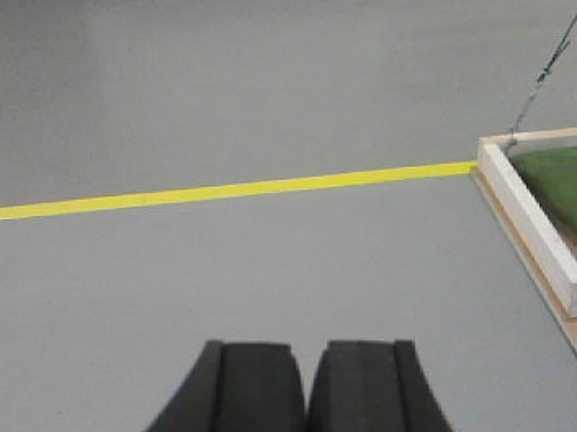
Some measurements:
1. In this image, is pixel [291, 367] over 0.3 ft away from the camera? Format: JSON
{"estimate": true}
2. What's the depth to pixel [260, 131] (feet)? Format: JSON
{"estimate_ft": 6.8}
3. Depth reading at pixel [79, 12] (feet)? Format: JSON
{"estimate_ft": 9.5}
4. Which is the more distant of pixel [64, 0] and pixel [28, 337]? Format: JSON
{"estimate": "pixel [64, 0]"}
5. Report the depth value at pixel [198, 35]. (in feet) Format: JSON
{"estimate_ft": 8.7}
